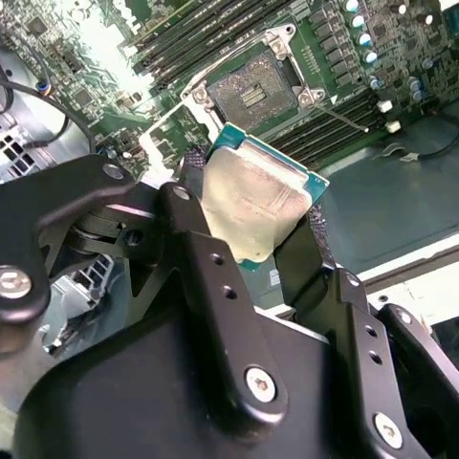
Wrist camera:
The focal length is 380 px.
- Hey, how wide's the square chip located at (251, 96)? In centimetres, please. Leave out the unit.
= 5.7
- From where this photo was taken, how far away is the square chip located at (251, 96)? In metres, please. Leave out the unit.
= 0.310
